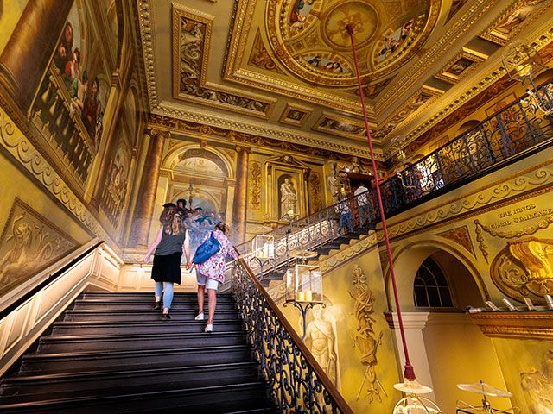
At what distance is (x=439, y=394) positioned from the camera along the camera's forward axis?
5.59 m

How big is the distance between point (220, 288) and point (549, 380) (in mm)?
5341

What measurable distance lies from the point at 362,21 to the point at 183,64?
16.6ft

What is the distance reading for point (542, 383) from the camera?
11.6 ft

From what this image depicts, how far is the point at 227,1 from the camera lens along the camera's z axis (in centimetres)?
610

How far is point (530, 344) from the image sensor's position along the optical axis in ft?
12.3

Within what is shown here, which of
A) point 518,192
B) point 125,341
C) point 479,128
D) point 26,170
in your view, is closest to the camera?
point 26,170

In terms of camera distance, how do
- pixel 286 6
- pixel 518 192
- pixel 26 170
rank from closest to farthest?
1. pixel 26 170
2. pixel 518 192
3. pixel 286 6

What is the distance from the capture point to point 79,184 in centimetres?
379

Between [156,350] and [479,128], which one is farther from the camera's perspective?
[479,128]

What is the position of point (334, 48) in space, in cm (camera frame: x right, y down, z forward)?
(169, -463, 760)

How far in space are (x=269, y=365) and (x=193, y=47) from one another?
7796 mm

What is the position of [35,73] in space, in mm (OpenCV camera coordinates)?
(-2288, -1267, 2390)

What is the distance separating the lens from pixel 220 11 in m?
6.30

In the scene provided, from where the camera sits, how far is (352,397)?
17.3ft

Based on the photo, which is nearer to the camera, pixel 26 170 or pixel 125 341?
pixel 26 170

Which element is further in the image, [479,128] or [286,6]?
[286,6]

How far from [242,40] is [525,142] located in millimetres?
6548

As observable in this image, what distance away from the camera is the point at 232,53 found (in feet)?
23.6

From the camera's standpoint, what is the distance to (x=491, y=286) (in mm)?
4235

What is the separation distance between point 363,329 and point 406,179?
145 inches

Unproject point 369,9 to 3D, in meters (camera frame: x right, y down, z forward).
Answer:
(2.36, -5.06, 6.67)

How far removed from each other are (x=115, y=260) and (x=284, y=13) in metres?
7.21
